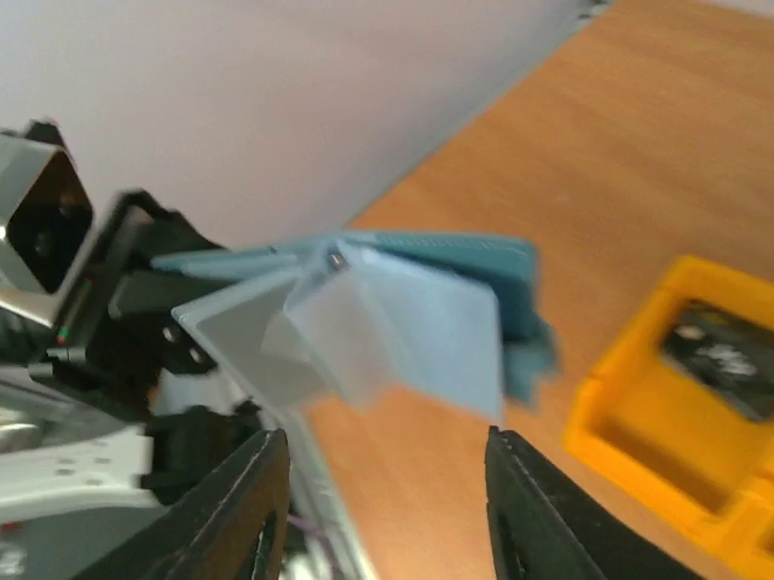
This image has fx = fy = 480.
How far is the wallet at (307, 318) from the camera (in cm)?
18.8
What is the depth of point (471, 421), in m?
0.47
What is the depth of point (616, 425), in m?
0.40
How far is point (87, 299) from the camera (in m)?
0.20
